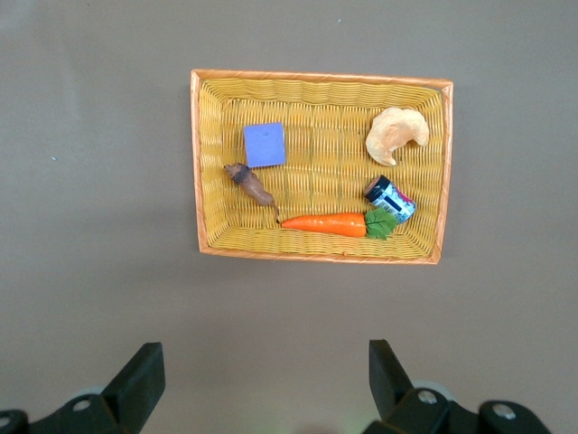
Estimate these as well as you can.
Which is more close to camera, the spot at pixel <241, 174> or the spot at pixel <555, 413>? the spot at pixel <241, 174>
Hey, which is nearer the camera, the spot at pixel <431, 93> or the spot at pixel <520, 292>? the spot at pixel <431, 93>
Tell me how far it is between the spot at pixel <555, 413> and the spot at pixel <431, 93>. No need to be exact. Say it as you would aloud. sixty-five centimetres
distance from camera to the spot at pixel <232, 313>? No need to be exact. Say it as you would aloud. sixty-four centimetres
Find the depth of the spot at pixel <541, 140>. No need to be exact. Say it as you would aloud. fifty-eight centimetres
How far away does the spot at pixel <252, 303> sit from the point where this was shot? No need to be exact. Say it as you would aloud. sixty-four centimetres
